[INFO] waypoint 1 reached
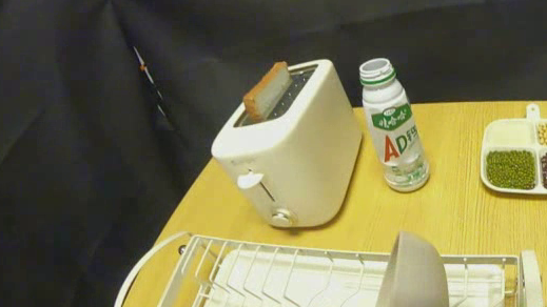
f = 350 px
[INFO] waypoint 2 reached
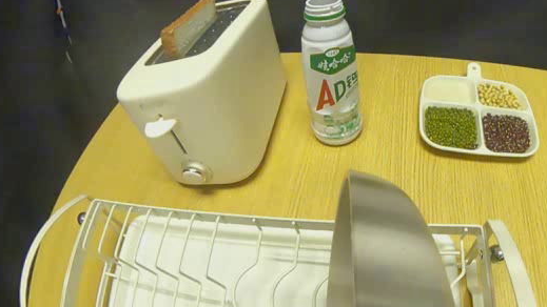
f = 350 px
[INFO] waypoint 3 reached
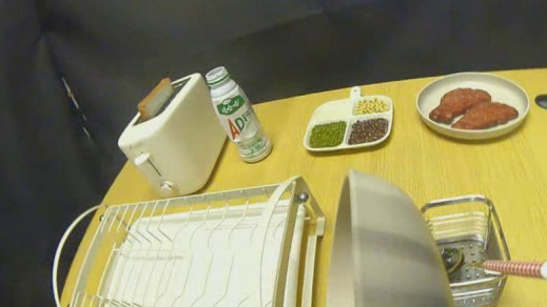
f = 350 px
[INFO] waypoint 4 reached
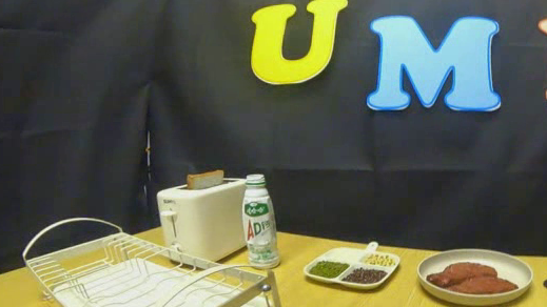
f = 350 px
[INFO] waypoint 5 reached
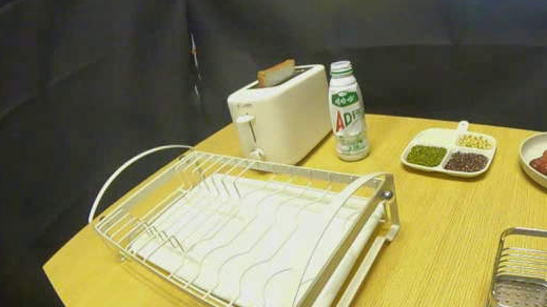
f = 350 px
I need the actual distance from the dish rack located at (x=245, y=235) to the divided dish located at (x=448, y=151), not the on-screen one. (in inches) I'd say 15.0 inches.
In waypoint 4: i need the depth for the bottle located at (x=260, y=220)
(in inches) Somewhere near 25.1 inches.
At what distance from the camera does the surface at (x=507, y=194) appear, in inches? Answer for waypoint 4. Estimated at 27.8 inches.
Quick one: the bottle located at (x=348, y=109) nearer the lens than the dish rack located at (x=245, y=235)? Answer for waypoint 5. No.
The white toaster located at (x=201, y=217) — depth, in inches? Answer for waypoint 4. Approximately 25.5 inches.
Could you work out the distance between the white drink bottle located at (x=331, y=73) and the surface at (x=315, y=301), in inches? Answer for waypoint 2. I get 9.4 inches.
